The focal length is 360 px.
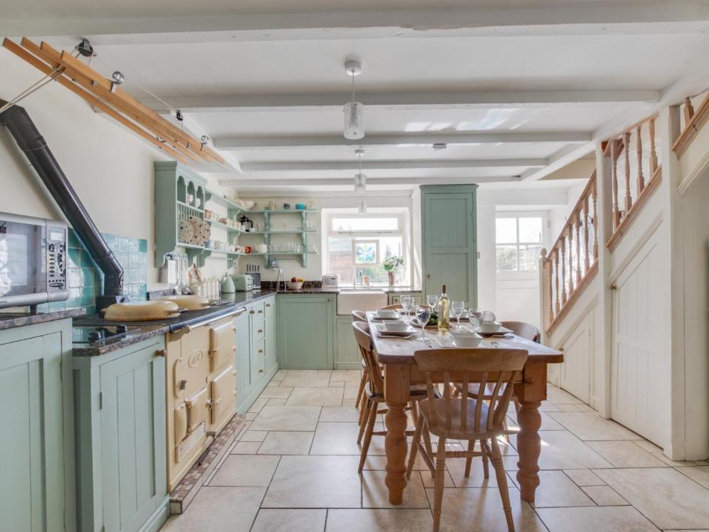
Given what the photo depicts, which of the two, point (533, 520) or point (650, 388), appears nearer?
point (533, 520)

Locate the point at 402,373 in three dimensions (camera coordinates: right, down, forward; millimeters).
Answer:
(250, 563, 1867)

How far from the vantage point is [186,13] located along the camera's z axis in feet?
5.30

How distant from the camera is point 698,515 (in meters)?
1.79

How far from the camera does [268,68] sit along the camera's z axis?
6.80 feet

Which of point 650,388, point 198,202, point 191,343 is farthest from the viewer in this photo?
point 198,202

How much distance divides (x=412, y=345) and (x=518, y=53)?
1705 millimetres

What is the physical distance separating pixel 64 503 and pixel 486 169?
431cm

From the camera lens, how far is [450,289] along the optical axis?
4560 mm

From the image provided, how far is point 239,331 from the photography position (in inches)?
122

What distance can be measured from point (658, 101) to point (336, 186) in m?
3.20

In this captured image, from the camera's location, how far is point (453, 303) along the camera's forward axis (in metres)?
2.64

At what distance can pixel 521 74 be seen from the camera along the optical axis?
2157mm

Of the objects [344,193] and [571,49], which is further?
[344,193]

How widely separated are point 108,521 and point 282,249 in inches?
152

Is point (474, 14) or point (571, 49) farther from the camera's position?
point (571, 49)

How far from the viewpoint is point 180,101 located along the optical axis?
2398mm

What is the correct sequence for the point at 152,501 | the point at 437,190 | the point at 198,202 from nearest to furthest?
the point at 152,501 → the point at 198,202 → the point at 437,190

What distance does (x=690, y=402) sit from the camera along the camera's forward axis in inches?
90.7

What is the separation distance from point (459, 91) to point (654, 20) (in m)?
1.02

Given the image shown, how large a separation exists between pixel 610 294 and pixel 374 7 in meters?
2.84

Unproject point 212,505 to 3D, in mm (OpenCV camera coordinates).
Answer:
(-755, 1277, 1926)

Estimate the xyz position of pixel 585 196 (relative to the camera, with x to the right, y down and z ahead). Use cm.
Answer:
(219, -66, 336)
